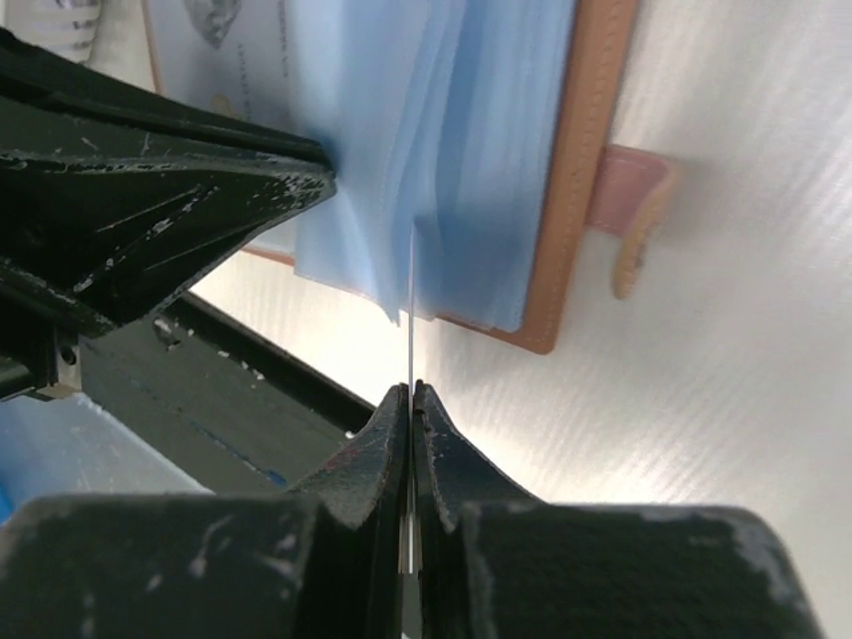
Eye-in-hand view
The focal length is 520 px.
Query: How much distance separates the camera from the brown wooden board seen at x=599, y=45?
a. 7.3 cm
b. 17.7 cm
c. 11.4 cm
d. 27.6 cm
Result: c
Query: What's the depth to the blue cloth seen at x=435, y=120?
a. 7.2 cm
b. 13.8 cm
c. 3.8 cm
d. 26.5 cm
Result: b
